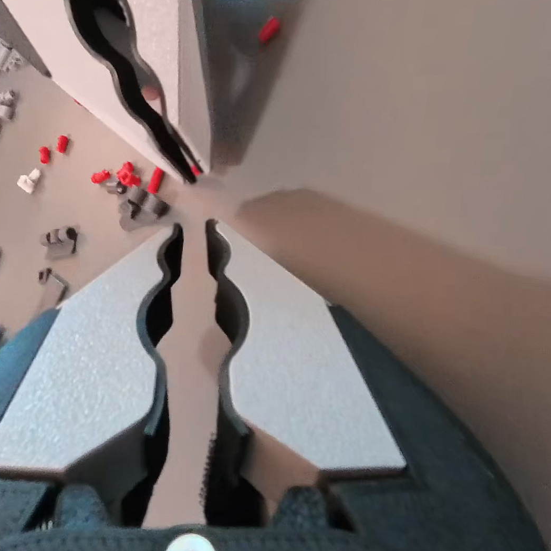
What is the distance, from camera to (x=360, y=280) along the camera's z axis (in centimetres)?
14.9

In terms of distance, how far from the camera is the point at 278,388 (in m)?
0.08

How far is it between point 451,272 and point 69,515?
0.396ft

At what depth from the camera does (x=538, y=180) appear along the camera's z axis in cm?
13.5

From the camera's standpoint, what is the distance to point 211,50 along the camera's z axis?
0.657 feet

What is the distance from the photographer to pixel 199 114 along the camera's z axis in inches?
5.92

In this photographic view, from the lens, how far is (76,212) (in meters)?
0.22

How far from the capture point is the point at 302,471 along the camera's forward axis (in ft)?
0.22

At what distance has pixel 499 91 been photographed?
0.472 feet

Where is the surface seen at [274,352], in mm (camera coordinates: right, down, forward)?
(-1, 15, 85)

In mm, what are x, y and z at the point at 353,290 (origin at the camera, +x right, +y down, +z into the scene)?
(23, 5, 149)

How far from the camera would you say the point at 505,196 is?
0.451 feet

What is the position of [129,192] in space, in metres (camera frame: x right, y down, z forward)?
(-0.077, -0.043, 0.205)
